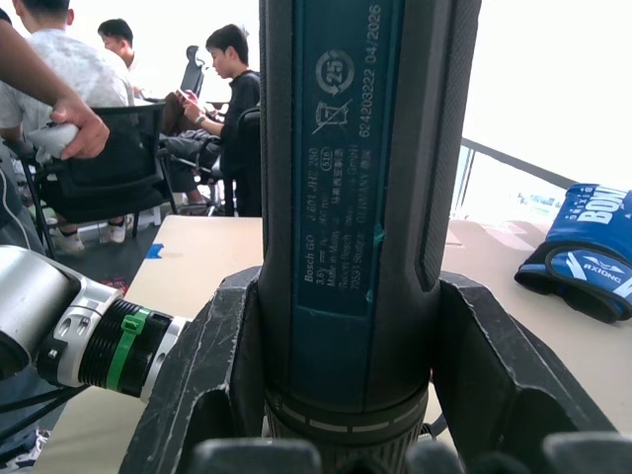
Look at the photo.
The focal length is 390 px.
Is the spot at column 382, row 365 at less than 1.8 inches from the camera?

no

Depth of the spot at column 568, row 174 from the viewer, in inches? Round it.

39 inches

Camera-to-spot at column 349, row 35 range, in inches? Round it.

2 inches

